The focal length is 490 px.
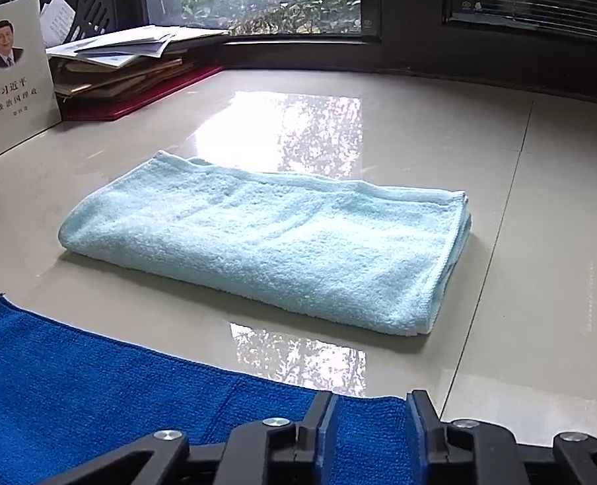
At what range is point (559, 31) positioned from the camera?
652 millimetres

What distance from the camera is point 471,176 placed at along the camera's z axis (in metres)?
0.45

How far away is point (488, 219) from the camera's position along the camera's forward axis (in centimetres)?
37.7

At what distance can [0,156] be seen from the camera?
685mm

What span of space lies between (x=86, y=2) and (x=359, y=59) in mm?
562

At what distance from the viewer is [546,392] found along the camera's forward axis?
0.737 ft

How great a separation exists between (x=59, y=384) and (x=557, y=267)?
1.098ft

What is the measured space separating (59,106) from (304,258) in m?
0.70

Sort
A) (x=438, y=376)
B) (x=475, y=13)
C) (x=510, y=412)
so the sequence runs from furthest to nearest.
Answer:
(x=475, y=13), (x=438, y=376), (x=510, y=412)

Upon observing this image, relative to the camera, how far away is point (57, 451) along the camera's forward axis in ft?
0.71

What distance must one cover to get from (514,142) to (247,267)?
373 mm

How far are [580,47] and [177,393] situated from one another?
0.74m

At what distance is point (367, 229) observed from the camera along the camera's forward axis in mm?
340

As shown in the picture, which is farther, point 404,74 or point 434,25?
point 404,74

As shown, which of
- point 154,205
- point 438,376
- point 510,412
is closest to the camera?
point 510,412

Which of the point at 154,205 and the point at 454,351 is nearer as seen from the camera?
the point at 454,351

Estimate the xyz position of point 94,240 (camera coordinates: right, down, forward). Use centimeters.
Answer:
(-16.2, -0.4, 36.9)

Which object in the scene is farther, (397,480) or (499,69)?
(499,69)

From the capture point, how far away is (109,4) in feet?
2.99

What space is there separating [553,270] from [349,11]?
2.292ft

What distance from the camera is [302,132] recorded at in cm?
58.2

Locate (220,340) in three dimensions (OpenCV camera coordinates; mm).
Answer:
(-47, 57, 287)

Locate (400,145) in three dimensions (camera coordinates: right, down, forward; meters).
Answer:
(0.110, -0.108, 0.529)
